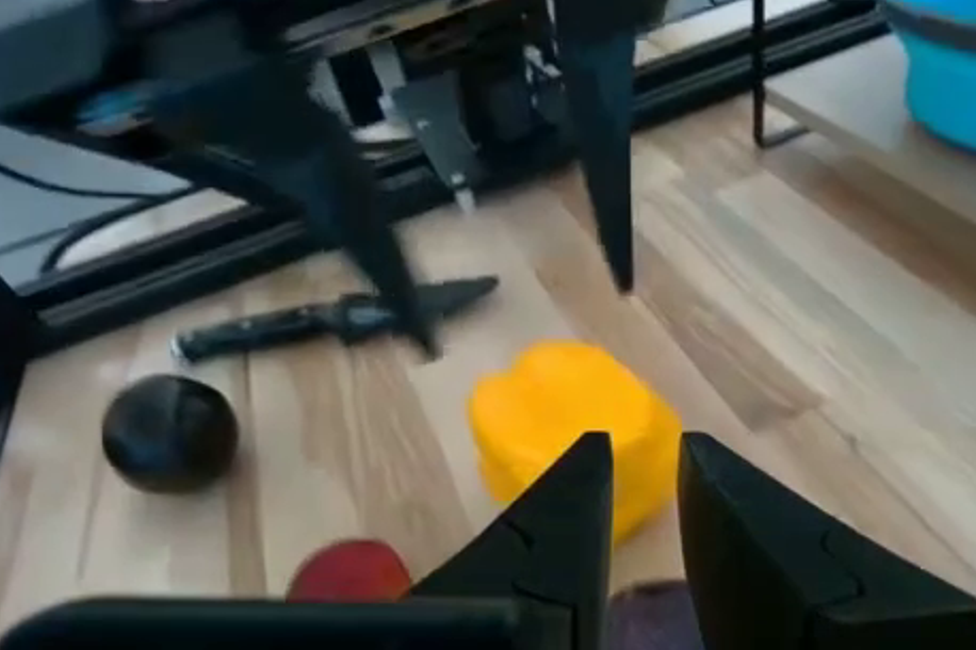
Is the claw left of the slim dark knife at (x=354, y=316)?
no
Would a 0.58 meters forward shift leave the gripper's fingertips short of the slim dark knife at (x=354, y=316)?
no
